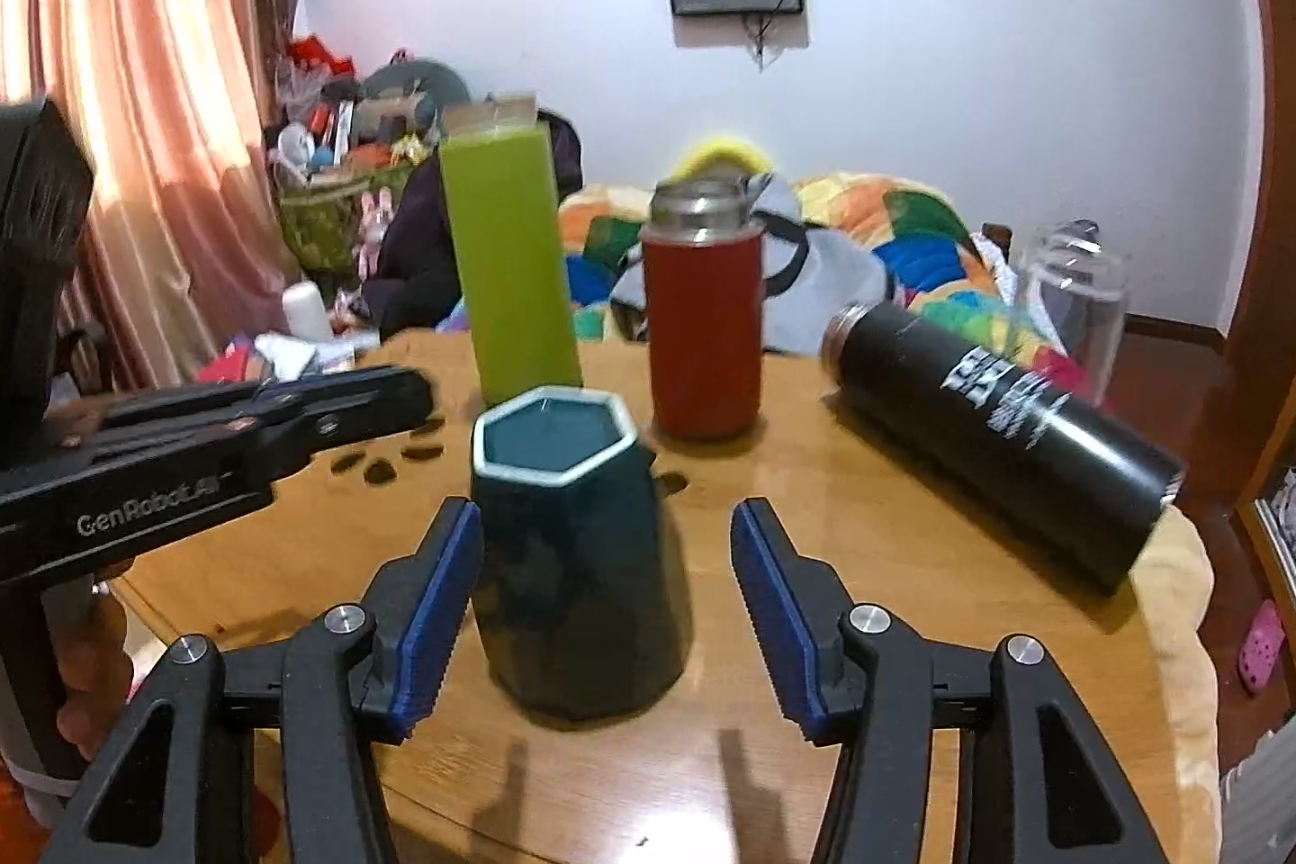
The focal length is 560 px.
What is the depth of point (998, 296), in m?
0.63
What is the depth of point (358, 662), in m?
0.07
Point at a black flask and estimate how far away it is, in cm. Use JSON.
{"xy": [1009, 424], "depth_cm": 18.7}
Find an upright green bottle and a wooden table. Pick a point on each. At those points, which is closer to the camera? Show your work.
Upright green bottle: at (514, 264), depth ~ 29.7 cm
Wooden table: at (772, 812), depth ~ 11.8 cm
Depths: 11.8 < 29.7
Answer: wooden table
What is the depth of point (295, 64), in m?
1.70
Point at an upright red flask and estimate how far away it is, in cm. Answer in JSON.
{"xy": [703, 336], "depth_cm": 26.2}
